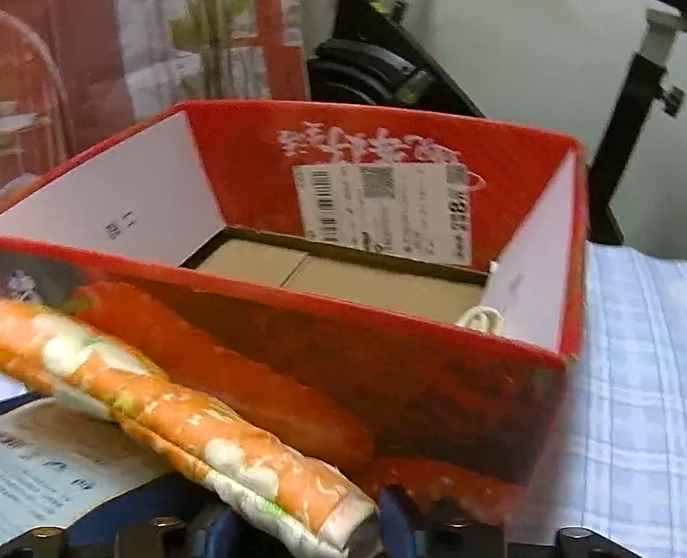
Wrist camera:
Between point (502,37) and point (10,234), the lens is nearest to point (10,234).
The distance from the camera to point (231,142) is 419mm.
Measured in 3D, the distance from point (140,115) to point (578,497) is 794mm.
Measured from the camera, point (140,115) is 791mm away.
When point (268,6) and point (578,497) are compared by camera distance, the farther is point (268,6).
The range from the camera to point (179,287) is 189mm.
